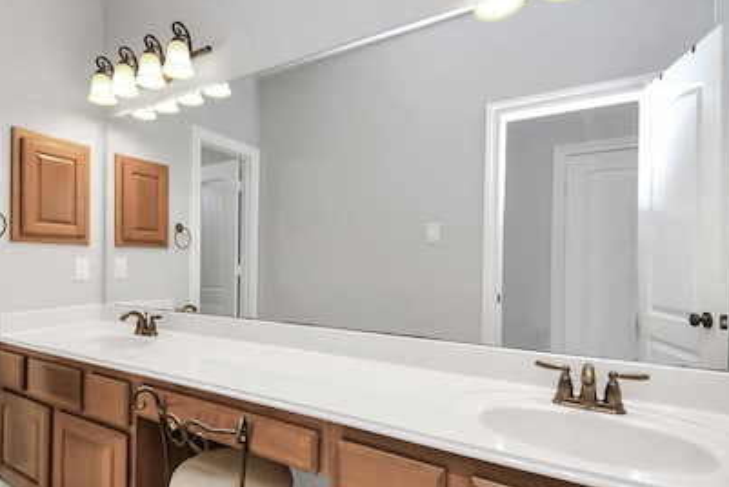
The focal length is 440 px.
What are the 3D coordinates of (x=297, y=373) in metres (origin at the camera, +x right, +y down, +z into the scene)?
(-0.22, 0.41, 1.36)

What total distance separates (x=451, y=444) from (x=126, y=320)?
6.23 ft

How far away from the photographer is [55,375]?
5.13ft

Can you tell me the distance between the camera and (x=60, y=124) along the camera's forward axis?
6.84ft

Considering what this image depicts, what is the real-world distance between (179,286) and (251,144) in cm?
79

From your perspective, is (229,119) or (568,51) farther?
(229,119)

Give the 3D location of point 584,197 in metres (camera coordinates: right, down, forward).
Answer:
(0.63, -0.13, 1.47)

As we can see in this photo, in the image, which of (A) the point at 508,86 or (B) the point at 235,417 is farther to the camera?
(A) the point at 508,86

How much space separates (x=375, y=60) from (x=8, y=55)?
69.2 inches

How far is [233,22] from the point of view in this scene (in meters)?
1.92

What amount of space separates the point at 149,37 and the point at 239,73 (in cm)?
53

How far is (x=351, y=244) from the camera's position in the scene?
1695 millimetres

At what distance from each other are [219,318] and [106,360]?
56 cm

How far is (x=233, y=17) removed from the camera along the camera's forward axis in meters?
1.92

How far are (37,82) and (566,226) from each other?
243 centimetres

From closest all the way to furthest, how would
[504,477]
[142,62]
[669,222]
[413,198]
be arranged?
[504,477]
[669,222]
[413,198]
[142,62]

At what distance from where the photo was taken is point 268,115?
73.5 inches

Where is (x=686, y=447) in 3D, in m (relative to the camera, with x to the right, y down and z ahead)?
(0.66, 0.44, 1.05)

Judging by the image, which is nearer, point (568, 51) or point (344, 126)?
point (568, 51)

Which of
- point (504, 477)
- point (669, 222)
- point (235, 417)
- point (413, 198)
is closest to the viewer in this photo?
point (504, 477)

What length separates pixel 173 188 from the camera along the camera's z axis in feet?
6.97

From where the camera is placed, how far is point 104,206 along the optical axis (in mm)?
2243

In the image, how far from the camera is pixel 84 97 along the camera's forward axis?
2212mm
